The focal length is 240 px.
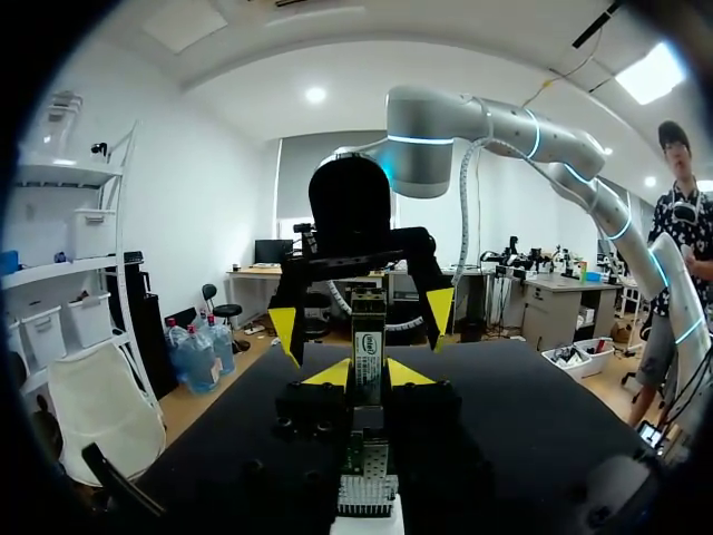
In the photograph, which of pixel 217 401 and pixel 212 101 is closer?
pixel 217 401

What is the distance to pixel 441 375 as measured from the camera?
42.7cm

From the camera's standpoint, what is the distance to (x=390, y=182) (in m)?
0.329

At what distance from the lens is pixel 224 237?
2.353 metres

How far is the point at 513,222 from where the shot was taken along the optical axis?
2.610m

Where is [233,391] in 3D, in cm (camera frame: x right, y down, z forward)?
(-24.4, 21.7, 33.6)

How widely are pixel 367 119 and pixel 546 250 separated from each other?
9.533ft

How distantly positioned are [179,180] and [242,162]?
110.8cm

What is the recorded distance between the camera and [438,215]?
2759 millimetres

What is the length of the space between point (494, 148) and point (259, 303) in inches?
132.38

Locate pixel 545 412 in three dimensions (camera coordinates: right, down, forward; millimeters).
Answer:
(289, 228, 245)

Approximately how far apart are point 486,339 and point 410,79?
2635 millimetres

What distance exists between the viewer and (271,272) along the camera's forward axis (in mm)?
2487

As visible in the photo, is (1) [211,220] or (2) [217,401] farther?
(1) [211,220]

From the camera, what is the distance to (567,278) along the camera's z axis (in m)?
1.841

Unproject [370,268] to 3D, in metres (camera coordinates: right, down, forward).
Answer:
(0.003, -0.004, 0.212)

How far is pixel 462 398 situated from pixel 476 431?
0.089 meters

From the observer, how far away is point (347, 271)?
0.209 metres

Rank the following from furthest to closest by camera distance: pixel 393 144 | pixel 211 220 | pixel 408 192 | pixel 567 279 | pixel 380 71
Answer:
pixel 211 220, pixel 567 279, pixel 380 71, pixel 408 192, pixel 393 144

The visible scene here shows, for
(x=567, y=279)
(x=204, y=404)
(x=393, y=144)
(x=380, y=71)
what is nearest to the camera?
(x=393, y=144)

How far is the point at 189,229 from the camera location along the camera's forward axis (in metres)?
1.787

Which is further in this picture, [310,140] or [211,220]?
[310,140]

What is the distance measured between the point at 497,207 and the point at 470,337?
5.651ft
